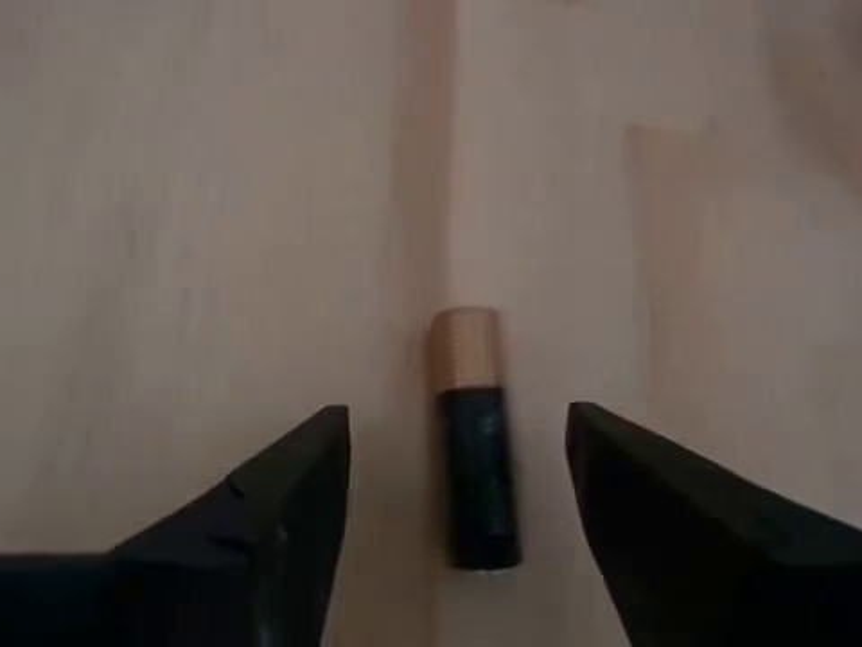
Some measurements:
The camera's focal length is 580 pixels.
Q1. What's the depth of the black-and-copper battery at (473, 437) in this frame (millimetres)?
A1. 106 mm from the camera.

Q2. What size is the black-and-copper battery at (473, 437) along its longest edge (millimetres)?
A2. Somewhere around 48 mm.

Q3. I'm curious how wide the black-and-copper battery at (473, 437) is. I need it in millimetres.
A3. It's about 12 mm across.

